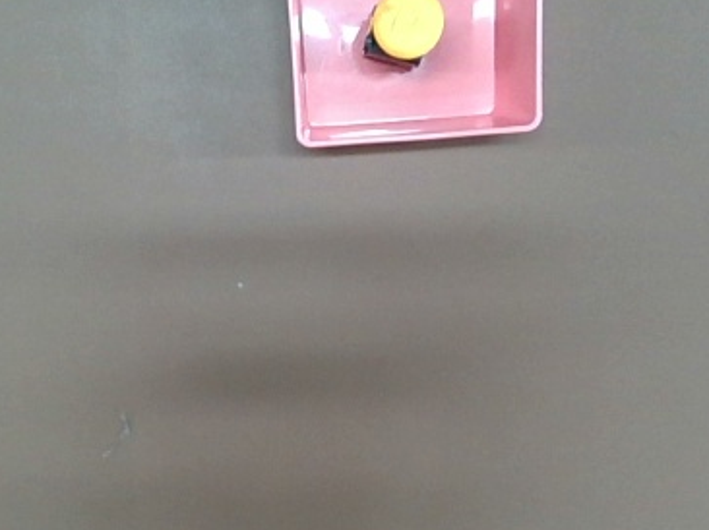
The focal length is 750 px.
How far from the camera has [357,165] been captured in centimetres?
52.7

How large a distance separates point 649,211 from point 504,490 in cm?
23.1

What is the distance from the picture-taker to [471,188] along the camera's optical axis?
0.538 meters

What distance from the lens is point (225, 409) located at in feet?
1.803

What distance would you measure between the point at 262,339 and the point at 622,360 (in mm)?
266

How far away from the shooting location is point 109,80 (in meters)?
0.499

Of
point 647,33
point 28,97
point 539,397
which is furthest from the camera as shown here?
point 539,397

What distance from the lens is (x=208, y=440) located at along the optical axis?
1.813 feet

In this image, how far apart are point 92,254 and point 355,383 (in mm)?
213

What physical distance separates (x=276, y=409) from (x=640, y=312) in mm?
274

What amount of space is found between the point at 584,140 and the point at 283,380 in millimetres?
268

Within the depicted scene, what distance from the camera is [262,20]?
1.651 feet

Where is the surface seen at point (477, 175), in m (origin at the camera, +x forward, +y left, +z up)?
(0.536, -0.083, 0.061)

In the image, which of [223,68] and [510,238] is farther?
[510,238]

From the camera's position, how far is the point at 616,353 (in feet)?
1.872

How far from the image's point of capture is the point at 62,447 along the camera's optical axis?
543mm

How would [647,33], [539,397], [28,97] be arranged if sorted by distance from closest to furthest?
1. [28,97]
2. [647,33]
3. [539,397]

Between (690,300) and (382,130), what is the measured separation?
10.21 inches

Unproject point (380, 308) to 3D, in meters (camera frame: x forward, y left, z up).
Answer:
(0.547, -0.018, -0.032)

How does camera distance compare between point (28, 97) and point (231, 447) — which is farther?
point (231, 447)

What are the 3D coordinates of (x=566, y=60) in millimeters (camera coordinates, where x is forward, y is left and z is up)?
(528, -139, 135)

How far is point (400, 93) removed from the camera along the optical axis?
0.516 meters
